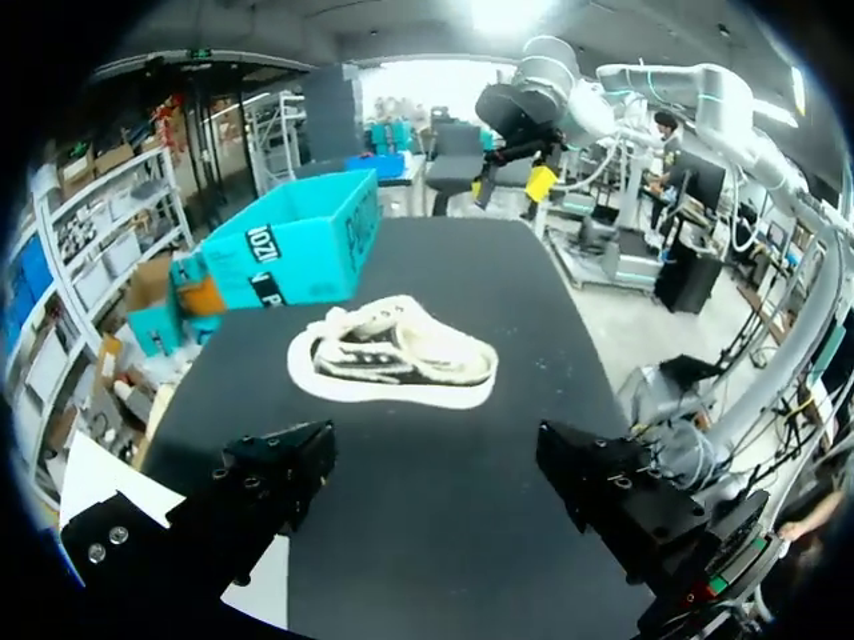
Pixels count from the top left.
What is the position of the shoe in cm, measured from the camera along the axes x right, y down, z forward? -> (-4.5, 2.1, 26.3)
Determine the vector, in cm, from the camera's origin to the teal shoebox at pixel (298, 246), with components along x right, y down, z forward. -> (-21.5, -12.9, 39.4)
